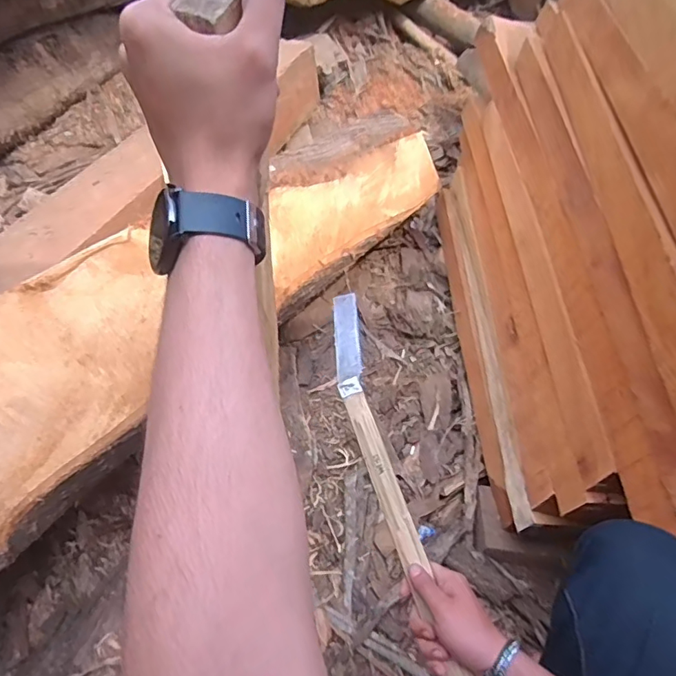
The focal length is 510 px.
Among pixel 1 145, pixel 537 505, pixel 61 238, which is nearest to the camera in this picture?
pixel 537 505

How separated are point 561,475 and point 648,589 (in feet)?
0.946

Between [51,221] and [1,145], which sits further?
[1,145]

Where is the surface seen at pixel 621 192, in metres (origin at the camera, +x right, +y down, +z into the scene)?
(0.401, -0.202, 0.758)

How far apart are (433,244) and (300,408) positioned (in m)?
0.650

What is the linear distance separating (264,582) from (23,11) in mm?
1678

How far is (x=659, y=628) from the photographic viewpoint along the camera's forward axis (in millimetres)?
454

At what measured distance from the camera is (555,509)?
0.773 metres

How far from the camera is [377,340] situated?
1.218 m

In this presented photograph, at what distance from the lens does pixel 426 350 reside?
1.221 m

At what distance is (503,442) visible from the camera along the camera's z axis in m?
0.937

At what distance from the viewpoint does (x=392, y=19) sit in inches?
85.31

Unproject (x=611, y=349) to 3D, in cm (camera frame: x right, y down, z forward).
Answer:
(36.8, 2.0, 70.5)

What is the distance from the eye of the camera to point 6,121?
1262 mm

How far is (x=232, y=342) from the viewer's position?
9.41 inches

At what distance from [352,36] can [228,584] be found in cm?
220.5

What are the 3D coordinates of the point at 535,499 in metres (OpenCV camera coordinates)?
(0.313, 0.261, 0.809)

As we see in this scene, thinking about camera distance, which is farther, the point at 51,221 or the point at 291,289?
the point at 51,221

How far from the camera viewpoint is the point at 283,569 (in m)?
0.207

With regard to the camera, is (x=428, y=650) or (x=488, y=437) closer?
(x=428, y=650)

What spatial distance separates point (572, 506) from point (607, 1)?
881mm

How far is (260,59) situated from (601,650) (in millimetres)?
548

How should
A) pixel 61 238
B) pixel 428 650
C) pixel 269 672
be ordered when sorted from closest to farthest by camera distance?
pixel 269 672 → pixel 428 650 → pixel 61 238
